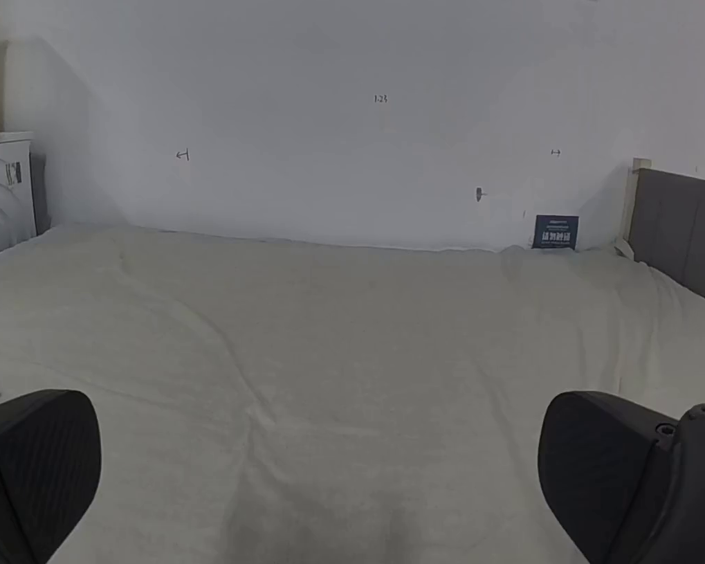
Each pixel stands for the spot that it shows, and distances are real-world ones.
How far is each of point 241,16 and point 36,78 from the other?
2.944 feet

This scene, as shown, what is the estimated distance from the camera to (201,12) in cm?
99.8

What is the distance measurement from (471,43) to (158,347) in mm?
1191

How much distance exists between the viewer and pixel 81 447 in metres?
0.074

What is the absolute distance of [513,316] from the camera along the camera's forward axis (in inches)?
30.98

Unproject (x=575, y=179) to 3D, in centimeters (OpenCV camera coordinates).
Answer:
(78.2, -31.8, 121.0)

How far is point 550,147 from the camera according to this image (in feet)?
3.840

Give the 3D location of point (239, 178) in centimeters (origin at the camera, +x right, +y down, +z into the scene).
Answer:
(-36.4, -33.0, 120.5)

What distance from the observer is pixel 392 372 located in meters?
0.604

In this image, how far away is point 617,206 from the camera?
4.057 ft

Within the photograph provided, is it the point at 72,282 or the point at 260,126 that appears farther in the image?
the point at 260,126

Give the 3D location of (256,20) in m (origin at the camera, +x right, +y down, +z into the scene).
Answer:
(-0.294, -0.811, 1.017)

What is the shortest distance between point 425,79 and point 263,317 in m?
0.874

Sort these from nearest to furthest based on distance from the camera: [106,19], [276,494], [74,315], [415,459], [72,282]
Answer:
[276,494] < [415,459] < [74,315] < [72,282] < [106,19]

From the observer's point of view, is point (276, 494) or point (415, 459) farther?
point (415, 459)

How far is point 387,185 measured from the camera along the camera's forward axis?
1.215 metres

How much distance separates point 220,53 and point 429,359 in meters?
1.086

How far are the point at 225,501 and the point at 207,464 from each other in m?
0.056

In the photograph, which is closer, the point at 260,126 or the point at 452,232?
the point at 260,126

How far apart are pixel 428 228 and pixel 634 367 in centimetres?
80.3

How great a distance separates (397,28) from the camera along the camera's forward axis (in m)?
1.035

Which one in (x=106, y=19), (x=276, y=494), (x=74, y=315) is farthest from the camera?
(x=106, y=19)

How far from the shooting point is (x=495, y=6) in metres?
1.001
